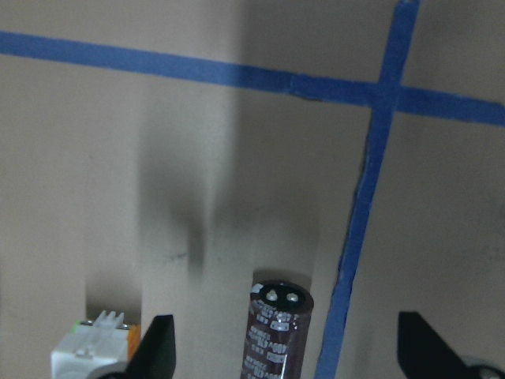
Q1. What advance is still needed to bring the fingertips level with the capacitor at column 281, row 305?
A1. 8 mm

